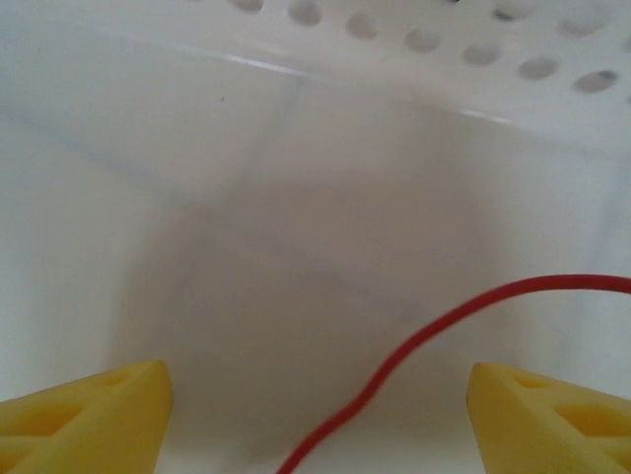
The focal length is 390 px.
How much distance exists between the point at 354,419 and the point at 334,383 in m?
0.01

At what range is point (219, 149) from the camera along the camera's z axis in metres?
0.11

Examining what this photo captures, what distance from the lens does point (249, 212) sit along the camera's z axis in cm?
10.6

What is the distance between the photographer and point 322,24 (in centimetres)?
11.0

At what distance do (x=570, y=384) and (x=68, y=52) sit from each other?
0.15m

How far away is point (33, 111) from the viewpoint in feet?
0.35

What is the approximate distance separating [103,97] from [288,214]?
62 mm

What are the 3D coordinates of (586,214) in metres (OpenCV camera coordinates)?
(0.078, -0.007, 0.111)

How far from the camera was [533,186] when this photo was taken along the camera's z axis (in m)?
0.11

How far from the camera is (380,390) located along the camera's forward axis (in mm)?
100

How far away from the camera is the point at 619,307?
0.11 metres

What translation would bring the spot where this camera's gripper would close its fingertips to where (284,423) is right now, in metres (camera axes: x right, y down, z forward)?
(-0.009, 0.012, 0.003)

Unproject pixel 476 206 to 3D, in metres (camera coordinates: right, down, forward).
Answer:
(0.046, -0.009, 0.109)

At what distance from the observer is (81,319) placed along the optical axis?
3.89 inches

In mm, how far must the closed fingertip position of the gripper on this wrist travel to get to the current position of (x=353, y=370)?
11

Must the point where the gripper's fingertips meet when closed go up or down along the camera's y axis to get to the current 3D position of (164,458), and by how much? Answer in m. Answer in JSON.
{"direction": "down", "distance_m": 0.019}

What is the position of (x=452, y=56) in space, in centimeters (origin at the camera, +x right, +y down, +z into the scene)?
(3.8, -5.1, 10.8)

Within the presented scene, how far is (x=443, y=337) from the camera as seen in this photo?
0.338 ft

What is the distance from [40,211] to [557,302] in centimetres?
14.2

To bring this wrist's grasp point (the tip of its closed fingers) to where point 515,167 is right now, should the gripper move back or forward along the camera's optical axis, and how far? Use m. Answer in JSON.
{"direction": "forward", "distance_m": 0.018}

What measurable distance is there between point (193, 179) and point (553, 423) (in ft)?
0.32
